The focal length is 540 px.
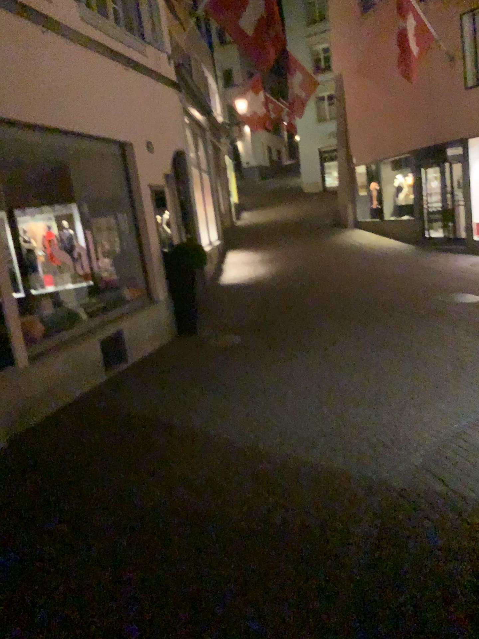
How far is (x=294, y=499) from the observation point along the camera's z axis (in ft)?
10.6

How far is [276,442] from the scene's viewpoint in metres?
4.11

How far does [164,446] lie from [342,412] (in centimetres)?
159

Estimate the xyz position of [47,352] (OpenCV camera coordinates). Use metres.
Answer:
(-1.74, 0.36, 4.89)

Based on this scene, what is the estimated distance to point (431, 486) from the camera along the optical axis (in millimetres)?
3303

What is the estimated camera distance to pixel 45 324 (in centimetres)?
495

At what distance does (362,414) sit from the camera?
4621 millimetres

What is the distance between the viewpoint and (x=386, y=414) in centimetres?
462

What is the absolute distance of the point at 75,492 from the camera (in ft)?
11.3

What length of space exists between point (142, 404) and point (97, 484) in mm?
1421

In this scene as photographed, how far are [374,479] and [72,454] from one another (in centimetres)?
220

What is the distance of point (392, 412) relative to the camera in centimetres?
467

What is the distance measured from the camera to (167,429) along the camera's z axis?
14.4 ft

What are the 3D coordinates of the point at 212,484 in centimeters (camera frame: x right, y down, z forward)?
(-17, 111, 347)

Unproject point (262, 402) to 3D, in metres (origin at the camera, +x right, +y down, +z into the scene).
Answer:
(0.22, 0.82, 4.93)
